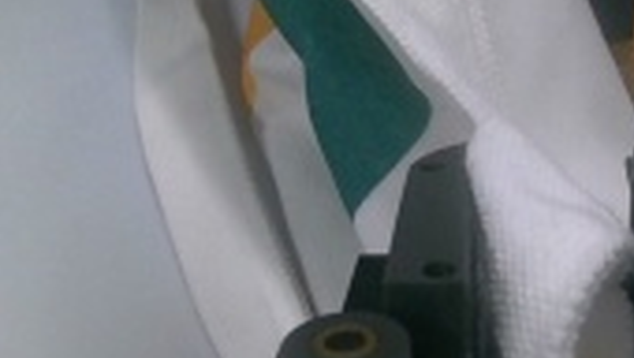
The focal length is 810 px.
Relative to the camera, pixel [192, 326] sits at a depth of 19 cm.
Relative to the camera, pixel [292, 117] sits at a depth of 18 cm.
Relative to the camera, pixel [579, 296] sits at a depth of 8 cm.
Relative to the camera, pixel [374, 91] sits at a depth of 13 cm.
Relative to the camera, pixel [13, 184] sits at a depth of 22 cm.
Relative to the camera, pixel [494, 110] sits at a depth of 11 cm.
